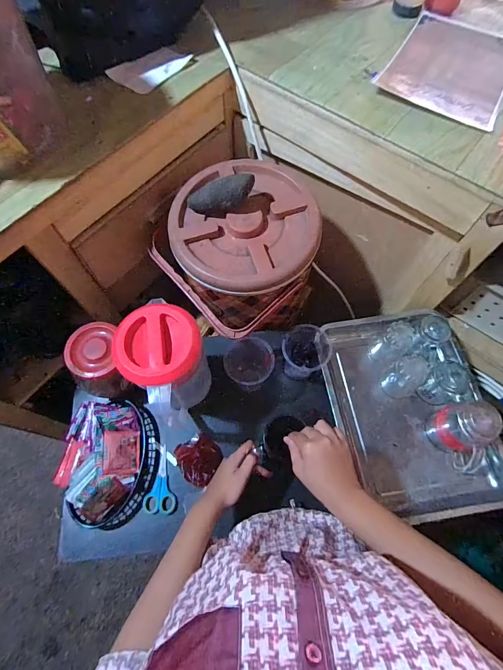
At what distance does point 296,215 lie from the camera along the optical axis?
2.020ft

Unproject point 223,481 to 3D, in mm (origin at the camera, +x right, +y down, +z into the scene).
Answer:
(-45, 228, 524)

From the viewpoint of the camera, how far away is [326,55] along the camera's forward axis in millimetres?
650

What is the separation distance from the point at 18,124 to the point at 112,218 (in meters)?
0.181

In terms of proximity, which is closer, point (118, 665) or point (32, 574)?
point (118, 665)

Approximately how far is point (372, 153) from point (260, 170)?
0.656ft

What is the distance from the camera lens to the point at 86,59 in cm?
60.0

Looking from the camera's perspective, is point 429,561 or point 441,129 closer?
point 429,561

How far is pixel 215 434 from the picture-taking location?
0.652 meters

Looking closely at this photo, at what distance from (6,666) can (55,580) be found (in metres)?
0.234

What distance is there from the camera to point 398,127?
22.28 inches

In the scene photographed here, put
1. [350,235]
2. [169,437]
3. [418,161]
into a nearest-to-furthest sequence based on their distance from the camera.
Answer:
1. [418,161]
2. [169,437]
3. [350,235]

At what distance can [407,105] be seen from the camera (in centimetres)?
58.9

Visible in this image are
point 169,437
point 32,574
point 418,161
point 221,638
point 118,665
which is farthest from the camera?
point 32,574

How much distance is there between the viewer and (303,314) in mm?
906

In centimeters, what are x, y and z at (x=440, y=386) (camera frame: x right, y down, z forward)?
(36.9, 10.0, 66.1)

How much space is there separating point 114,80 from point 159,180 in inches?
7.32

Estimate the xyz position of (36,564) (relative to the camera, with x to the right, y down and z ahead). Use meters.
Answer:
(-0.742, 0.792, 1.159)

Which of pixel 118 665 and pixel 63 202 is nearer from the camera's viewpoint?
pixel 118 665

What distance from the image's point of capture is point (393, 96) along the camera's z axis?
1.938ft

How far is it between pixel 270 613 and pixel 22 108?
26.25 inches

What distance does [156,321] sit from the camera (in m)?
0.504

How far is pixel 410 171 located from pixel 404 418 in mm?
451
